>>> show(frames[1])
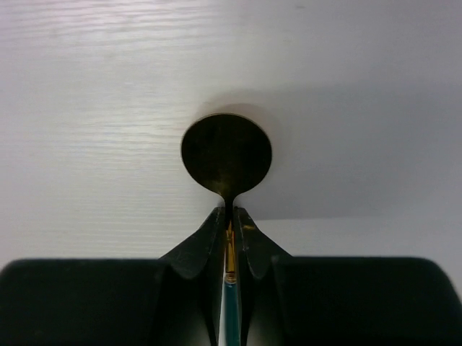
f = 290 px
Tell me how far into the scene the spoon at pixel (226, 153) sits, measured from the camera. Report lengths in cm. Somewhere near 12.4 centimetres.
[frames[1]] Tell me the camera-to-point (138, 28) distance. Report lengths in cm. Somewhere near 10.5 centimetres.
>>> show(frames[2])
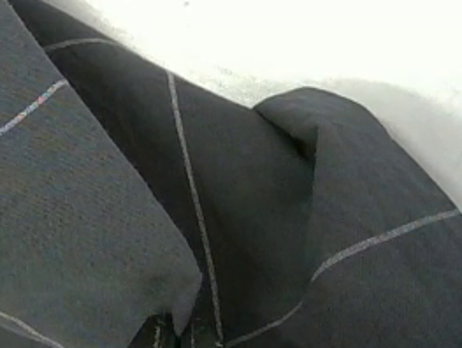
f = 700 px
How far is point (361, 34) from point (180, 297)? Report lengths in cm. Best guess: 9.1 centimetres.
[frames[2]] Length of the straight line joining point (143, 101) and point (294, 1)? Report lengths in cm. About 4.9 centimetres.
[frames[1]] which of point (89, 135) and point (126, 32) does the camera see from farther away I'd go with point (89, 135).
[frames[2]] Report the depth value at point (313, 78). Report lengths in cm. About 19.2 centimetres.
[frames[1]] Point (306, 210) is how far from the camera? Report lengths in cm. About 14.4 centimetres.
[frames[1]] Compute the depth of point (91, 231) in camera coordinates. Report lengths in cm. Around 15.6 centimetres.
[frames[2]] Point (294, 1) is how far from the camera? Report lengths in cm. Roughly 19.0 centimetres.
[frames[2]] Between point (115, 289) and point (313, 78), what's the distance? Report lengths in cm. About 8.5 centimetres, straight-line.
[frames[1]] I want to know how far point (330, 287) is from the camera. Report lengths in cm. Somewhere near 3.1 centimetres.
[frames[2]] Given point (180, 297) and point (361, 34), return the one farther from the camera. Point (361, 34) lies farther out.
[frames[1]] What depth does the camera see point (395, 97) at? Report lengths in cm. It's 11.4 centimetres away.
